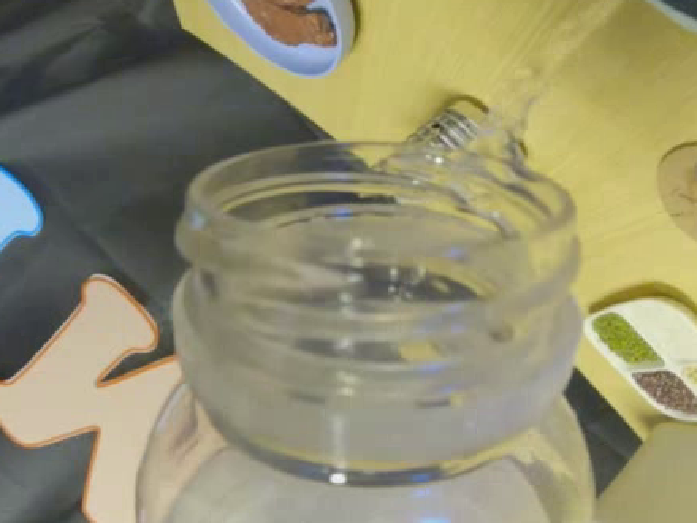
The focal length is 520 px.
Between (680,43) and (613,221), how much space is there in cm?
17.2

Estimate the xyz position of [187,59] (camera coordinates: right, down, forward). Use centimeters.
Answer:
(-23.8, -35.6, 70.3)

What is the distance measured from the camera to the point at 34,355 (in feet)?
2.118

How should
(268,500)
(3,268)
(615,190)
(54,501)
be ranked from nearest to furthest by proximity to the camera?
(268,500), (615,190), (54,501), (3,268)

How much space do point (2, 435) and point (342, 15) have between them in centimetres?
76.7

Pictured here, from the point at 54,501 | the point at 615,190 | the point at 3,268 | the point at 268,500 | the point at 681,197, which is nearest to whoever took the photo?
the point at 268,500

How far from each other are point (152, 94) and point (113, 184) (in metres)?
0.164

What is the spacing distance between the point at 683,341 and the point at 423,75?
0.294 m

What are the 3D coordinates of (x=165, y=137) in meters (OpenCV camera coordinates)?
(-0.259, -0.212, 0.698)

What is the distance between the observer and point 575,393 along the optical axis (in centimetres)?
67.7

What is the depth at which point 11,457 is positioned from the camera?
0.613 m

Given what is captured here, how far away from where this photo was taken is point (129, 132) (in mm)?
695

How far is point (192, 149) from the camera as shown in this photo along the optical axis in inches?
27.49

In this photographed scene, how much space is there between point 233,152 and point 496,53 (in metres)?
0.476

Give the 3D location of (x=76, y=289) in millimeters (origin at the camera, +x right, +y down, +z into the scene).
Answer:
(-385, 32, 667)

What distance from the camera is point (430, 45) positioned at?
33.4cm

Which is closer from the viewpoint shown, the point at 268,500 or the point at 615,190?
the point at 268,500

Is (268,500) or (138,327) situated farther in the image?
(138,327)

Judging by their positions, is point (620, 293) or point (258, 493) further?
point (620, 293)

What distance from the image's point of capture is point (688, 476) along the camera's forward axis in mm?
335

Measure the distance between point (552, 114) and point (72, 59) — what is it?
2.445ft

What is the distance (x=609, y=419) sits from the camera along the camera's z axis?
0.656 meters

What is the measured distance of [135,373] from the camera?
0.648m
